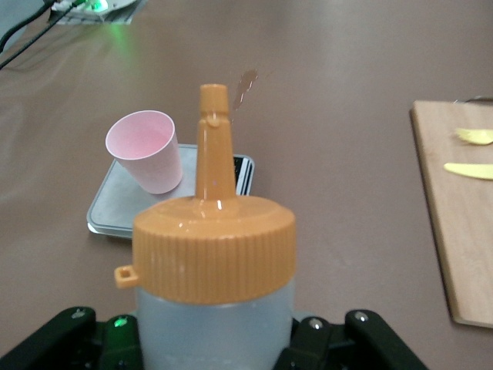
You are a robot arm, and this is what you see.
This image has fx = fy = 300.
If the photo were read like a map with north at the top, which of the bottle near column 211, row 273 or the cup would be further north?
Options: the cup | the bottle
-> the cup
If a background remover erased everything farther away than the nearer of the bottle near column 211, row 273 and the cup, would the bottle near column 211, row 273 be erased?
Options: yes | no
-> no
Would turning the camera to the right make the cup drift toward the edge of the frame?
Options: yes | no
-> yes
